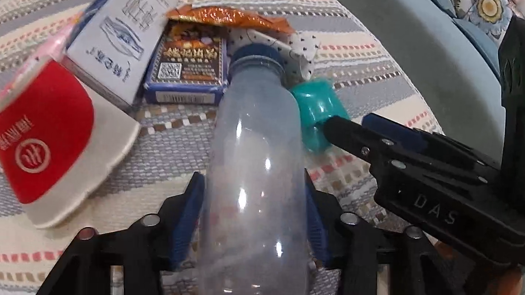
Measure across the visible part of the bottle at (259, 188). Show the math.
Actual size ≈ 4.6 cm
Edges: (205, 187), (304, 190)
Size in pixels = √((304 - 205)² + (190 - 187)²) = 99 px
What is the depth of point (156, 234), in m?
0.070
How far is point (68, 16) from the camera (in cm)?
18.9
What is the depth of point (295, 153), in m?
0.110
